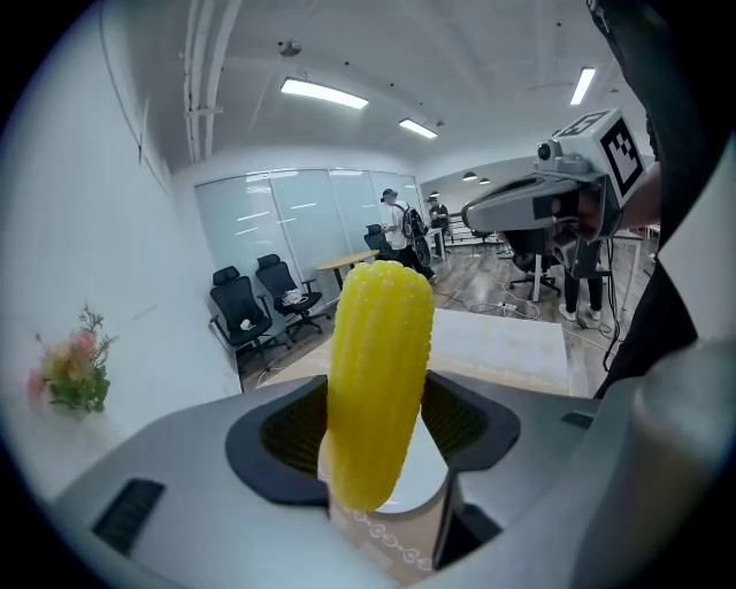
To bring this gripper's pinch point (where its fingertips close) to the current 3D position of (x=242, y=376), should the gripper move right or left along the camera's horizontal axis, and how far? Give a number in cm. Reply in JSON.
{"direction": "left", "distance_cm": 141.8}

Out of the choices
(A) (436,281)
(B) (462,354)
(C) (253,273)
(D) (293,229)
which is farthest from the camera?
(A) (436,281)

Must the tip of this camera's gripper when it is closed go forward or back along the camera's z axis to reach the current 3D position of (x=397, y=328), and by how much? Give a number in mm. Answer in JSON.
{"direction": "back", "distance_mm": 26}

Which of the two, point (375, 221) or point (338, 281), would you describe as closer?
point (338, 281)

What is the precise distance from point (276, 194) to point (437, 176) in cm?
419.0

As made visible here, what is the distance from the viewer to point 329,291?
9.692 feet

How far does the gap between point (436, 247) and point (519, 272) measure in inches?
76.99

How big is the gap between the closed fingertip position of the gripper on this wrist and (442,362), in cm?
29.1

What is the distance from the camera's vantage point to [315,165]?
2489 mm

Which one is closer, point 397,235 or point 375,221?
point 397,235

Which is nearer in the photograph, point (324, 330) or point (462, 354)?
point (462, 354)

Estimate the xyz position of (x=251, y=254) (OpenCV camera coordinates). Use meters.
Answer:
(-1.596, -0.483, 2.037)

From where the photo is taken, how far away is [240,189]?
1.80 metres

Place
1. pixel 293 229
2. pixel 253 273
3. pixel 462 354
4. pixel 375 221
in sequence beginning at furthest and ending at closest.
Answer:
pixel 375 221 > pixel 293 229 > pixel 253 273 > pixel 462 354

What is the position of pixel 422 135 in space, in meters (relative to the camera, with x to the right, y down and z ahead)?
(1.290, -3.812, 3.280)

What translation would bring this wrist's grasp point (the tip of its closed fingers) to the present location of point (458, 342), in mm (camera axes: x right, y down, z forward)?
(204, 71, 270)

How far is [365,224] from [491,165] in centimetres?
352.7

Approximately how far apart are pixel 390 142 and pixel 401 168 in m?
0.78

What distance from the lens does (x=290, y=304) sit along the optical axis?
6.887 ft

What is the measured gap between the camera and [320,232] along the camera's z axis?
2.71 metres

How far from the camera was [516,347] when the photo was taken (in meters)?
0.29

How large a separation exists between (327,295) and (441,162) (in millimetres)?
4532

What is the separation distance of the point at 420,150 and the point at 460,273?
3888mm

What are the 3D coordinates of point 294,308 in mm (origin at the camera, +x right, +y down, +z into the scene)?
(-914, 224, 2006)

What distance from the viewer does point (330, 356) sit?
0.46 m

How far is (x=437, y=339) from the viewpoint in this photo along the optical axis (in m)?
0.41

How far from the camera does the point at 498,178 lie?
3.53 metres
